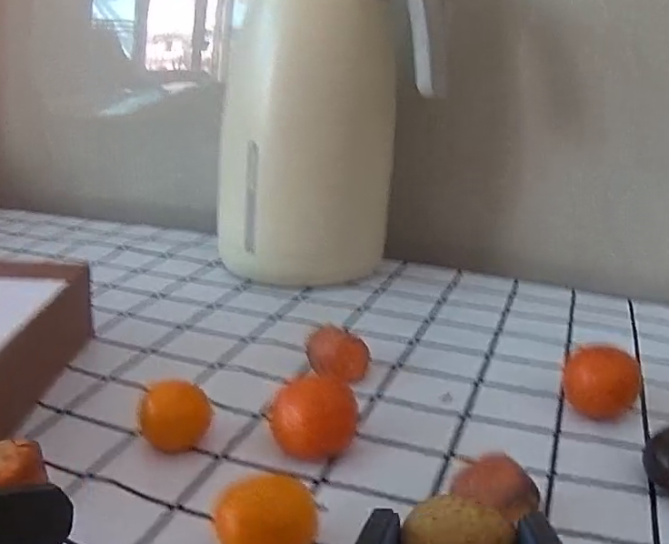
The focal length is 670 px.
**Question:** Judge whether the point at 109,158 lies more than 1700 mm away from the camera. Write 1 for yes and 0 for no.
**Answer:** 0

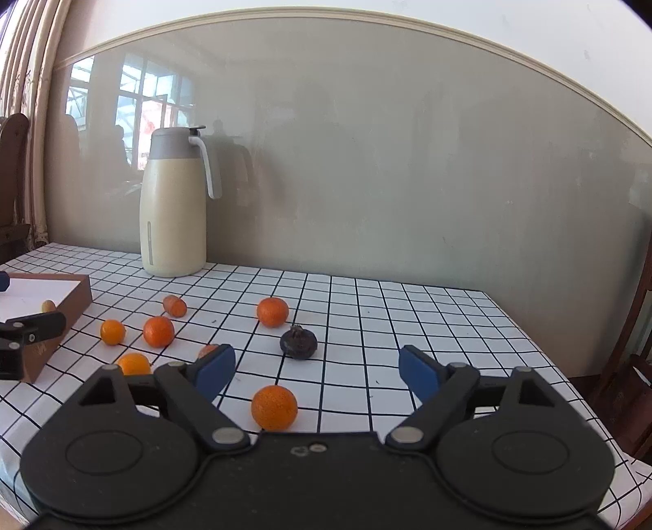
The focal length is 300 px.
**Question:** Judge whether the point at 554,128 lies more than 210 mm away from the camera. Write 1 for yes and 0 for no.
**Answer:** 1

